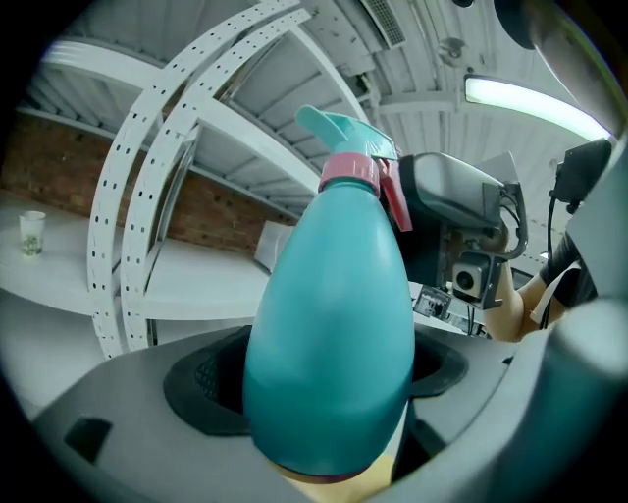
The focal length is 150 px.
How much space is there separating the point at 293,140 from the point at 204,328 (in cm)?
129.9

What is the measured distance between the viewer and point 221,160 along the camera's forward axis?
1.615 ft

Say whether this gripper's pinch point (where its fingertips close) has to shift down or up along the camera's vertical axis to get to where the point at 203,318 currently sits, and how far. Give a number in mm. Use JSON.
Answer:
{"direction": "down", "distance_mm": 112}

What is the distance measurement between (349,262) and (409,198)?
44 millimetres

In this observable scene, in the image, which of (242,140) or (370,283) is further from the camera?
(242,140)

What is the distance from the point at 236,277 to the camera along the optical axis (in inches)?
20.54

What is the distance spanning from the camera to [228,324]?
30.32 inches

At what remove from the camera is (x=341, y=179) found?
0.087 metres

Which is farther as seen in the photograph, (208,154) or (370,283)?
(208,154)

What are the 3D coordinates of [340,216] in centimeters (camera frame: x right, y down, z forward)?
(1.1, -1.8, 7.5)

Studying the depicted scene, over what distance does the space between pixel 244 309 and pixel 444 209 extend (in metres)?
0.460

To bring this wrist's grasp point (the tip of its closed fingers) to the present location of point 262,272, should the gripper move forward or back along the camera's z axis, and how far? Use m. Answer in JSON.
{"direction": "forward", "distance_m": 0.591}

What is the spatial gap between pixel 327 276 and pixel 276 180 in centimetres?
63.3

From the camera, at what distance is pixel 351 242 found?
2.66 inches

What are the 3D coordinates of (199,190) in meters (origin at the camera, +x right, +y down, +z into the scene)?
(-0.677, -0.350, 0.673)

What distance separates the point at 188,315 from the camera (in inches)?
10.47

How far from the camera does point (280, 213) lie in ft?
3.746

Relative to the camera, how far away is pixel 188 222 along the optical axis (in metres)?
0.680

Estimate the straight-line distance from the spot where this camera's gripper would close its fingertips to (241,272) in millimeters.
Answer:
593

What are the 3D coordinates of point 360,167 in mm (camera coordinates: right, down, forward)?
(26, -54, 86)

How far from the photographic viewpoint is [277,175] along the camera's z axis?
1.703ft

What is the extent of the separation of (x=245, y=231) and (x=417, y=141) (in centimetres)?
218.0

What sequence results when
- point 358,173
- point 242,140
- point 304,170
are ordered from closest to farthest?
point 358,173 < point 242,140 < point 304,170

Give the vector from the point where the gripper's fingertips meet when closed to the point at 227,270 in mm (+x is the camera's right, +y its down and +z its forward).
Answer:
(-386, 24, 441)

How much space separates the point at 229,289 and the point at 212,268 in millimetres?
175

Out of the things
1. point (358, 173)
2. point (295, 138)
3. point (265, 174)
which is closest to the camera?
point (358, 173)

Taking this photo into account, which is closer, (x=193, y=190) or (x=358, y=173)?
(x=358, y=173)
